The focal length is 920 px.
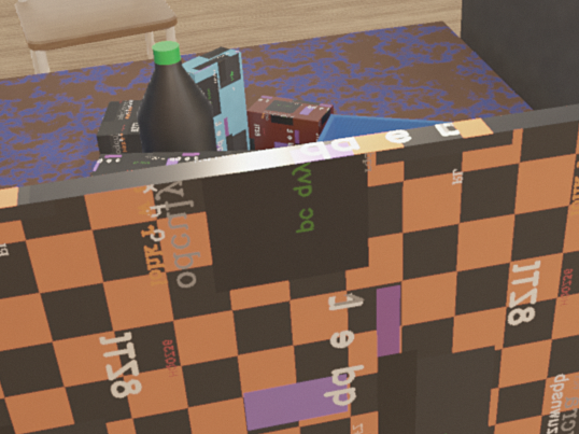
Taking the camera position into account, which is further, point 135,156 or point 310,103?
point 310,103

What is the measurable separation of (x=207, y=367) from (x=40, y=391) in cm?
10.3

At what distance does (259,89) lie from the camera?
5.496 feet

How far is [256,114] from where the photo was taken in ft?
4.614

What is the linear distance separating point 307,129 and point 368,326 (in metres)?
0.819

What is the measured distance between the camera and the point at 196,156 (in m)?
0.966

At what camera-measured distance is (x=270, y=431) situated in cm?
61.7

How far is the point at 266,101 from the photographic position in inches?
56.47

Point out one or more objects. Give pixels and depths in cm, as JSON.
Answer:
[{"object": "box", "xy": [285, 122], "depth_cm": 139.1}]

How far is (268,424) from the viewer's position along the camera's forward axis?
614mm

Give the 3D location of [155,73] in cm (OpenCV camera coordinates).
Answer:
(-15.0, -16.0, 103.7)

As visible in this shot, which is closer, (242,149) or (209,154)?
(209,154)

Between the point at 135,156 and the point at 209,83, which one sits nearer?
the point at 135,156

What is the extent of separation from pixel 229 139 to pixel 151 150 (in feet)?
1.111

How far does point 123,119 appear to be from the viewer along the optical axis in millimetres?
1246

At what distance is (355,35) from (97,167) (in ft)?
3.368

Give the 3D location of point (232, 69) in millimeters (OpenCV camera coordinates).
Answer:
(-82, -215, 1348)

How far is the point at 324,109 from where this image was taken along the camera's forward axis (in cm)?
139.9
